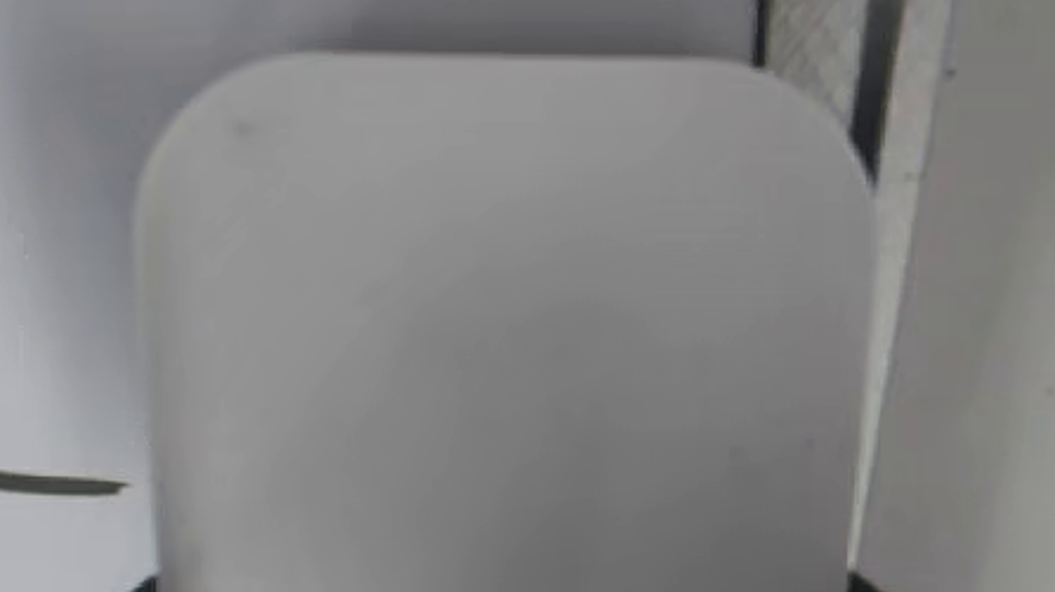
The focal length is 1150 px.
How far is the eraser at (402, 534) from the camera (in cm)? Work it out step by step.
Real size ≈ 5.9 cm
Edge pixels: (159, 534), (846, 534)
Size in the image = 846 − 159 = 687 px
Depth = focal length × real size / size in the image = 1150 × 5.9 / 687 = 9.9 cm
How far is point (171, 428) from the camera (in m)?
0.10
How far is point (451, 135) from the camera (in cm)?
8.9
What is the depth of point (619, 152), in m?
0.09
